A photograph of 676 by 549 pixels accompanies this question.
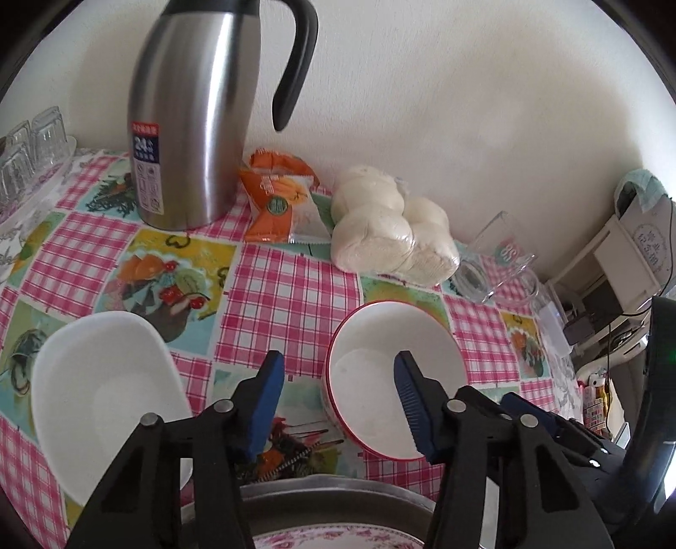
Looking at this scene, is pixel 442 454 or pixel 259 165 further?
pixel 259 165

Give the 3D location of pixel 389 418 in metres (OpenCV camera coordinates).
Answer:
(0.045, 0.110, 0.199)

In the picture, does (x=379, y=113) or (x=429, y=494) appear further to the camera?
(x=379, y=113)

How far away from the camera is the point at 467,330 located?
0.29 m

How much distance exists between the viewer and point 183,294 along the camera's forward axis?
19.4cm

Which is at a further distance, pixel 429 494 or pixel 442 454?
pixel 429 494

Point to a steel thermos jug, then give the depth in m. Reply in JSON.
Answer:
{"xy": [190, 114], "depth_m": 0.143}

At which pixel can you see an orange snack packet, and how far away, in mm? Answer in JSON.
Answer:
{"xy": [279, 198], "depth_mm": 237}

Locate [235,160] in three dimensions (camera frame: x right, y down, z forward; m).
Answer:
(-0.102, -0.132, 0.225)

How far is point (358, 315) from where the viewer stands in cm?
17.3

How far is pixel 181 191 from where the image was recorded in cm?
19.6

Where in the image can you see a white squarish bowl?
[97, 401]

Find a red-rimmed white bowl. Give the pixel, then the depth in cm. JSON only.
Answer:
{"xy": [380, 363], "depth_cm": 22.6}

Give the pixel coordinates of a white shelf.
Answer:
[625, 257]

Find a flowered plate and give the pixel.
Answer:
[334, 543]

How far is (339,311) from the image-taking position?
0.790 ft

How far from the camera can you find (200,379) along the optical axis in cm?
16.4

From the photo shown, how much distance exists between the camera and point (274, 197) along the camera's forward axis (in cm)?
23.5

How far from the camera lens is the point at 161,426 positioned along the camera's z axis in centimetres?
6.0

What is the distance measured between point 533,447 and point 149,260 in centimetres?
28.7

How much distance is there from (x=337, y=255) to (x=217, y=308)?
0.399ft

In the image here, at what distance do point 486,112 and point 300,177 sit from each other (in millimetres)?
293

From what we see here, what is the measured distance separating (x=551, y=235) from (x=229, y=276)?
2.113 ft
